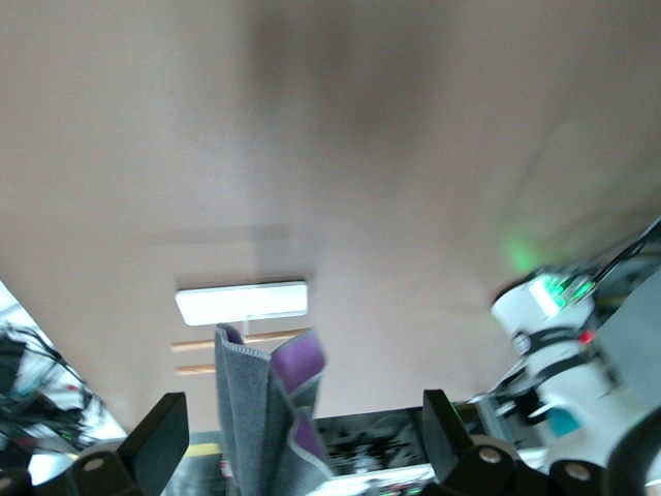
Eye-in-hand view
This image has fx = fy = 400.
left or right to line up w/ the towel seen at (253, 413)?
left
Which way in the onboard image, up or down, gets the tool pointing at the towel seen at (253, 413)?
down
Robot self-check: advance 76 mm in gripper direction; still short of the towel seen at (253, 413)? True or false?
false
